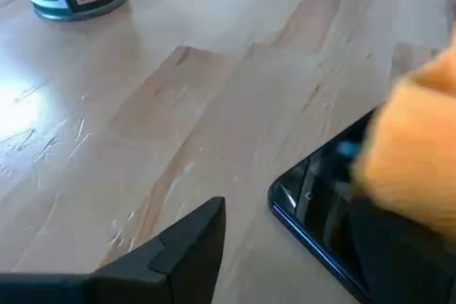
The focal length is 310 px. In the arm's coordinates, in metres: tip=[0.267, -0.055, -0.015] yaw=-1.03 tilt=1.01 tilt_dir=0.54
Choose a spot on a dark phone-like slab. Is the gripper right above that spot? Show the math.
Dark phone-like slab: at (317, 212)
Spot straight below the gripper: (282, 238)
Error right in the image ≈ 0.015 m
Error up in the image ≈ 0.010 m
Image right, in the arm's axes = (cos(yaw), sin(yaw)) = (cos(-1.03), sin(-1.03)) = (0.515, -0.857)
Image up, in the arm's axes = (-sin(yaw), cos(yaw)) = (0.857, 0.515)
Move = error right × image right + error up × image up = 0.015 × (0.515, -0.857) + 0.010 × (0.857, 0.515) = (0.016, -0.008) m
Goal = tip + move = (0.267, -0.055) + (0.016, -0.008) = (0.283, -0.063) m
Length of the move = √(0.016² + (-0.008)²) = 0.018 m
Lined up (within 0.02 m)? 0.018 < 0.02, so yes
